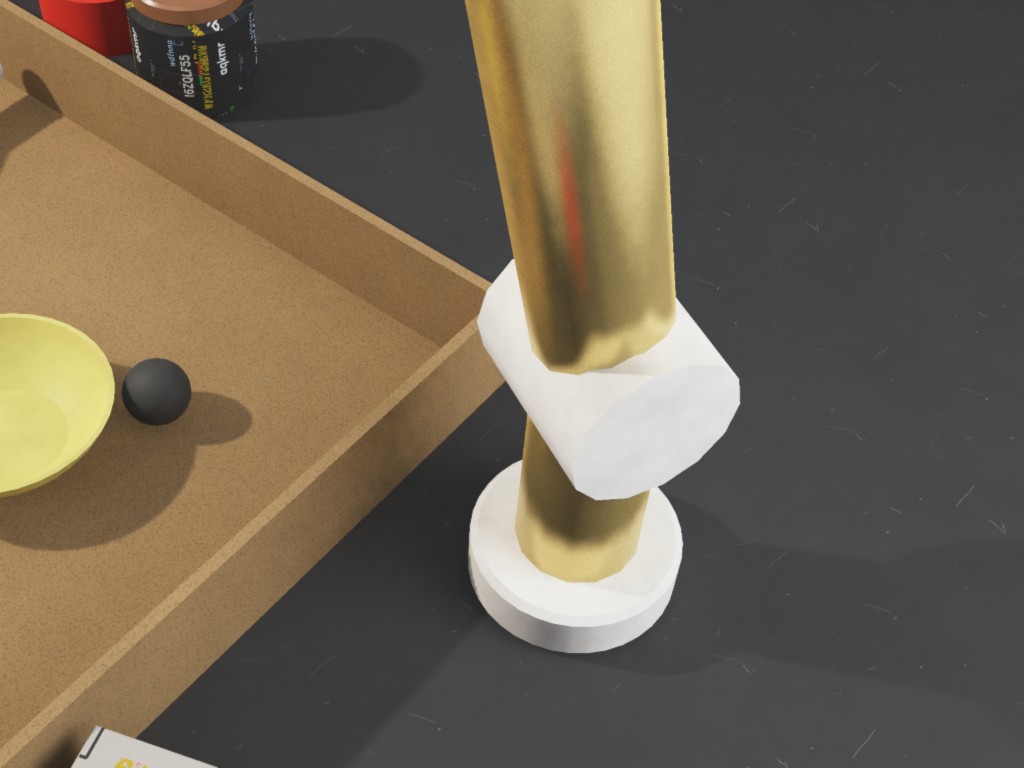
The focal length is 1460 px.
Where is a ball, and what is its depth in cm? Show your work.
Location: (156, 391)
Edge pixels: (122, 392), (190, 392)
Apparent size = 190 - 122 = 68 px
Real size ≈ 3.8 cm
Depth = focal length * real size / apparent size = 1460 * 3.8 / 68 = 81.6 cm
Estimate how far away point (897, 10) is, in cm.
119.8
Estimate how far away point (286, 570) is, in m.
0.784
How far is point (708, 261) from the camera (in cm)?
99.0
